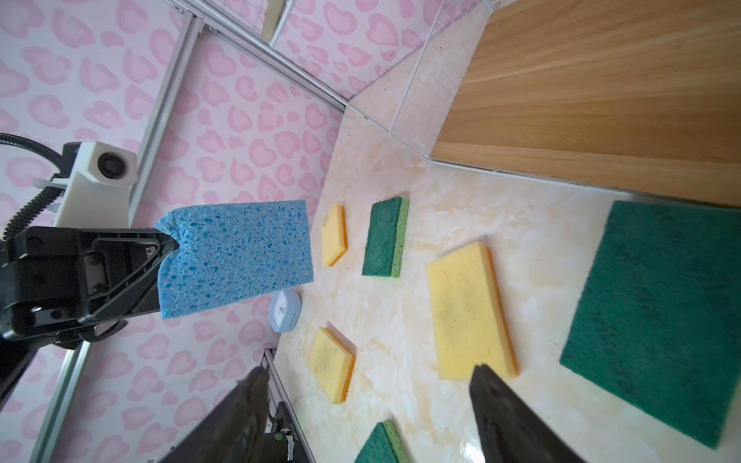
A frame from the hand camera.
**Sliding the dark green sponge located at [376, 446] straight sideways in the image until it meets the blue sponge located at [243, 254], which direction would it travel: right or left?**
left

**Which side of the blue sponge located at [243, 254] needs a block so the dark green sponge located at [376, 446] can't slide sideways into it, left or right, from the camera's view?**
right

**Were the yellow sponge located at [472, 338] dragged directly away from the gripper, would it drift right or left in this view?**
right

